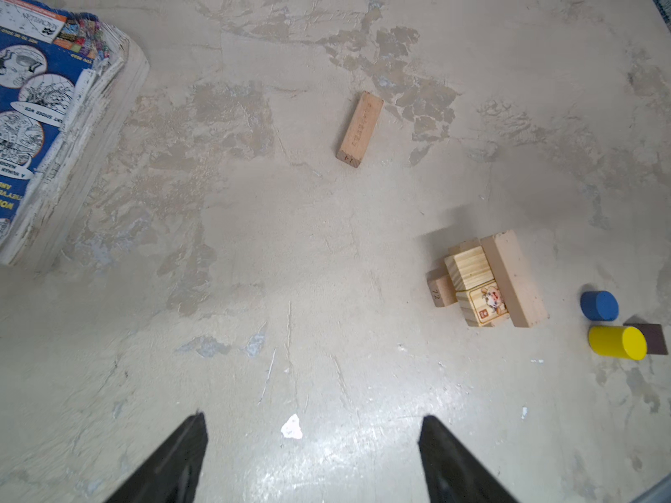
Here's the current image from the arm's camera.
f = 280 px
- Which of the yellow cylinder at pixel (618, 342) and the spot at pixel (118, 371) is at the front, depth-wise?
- the spot at pixel (118, 371)
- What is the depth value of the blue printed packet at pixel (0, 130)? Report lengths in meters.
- 0.186 meters
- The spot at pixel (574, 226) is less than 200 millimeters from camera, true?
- nope
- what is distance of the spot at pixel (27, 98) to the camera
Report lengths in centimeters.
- 19.4 centimeters
